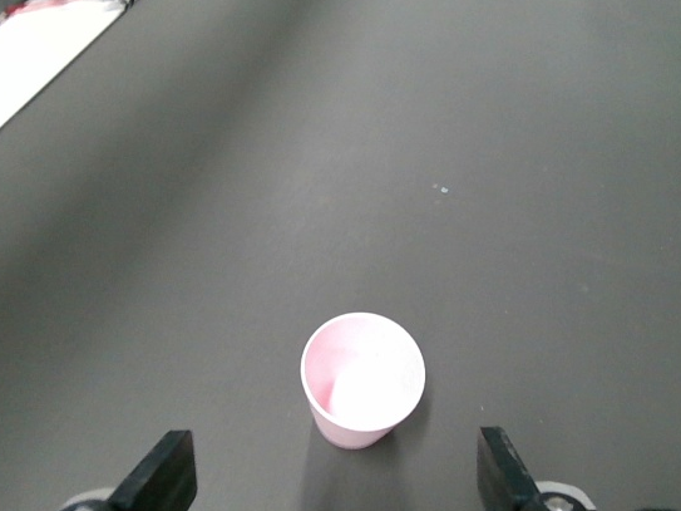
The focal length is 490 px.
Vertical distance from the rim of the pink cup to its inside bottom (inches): 3 inches
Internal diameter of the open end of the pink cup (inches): 3 inches
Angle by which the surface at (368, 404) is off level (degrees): 7 degrees
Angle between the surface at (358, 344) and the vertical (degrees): 5 degrees
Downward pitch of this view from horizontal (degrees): 54 degrees
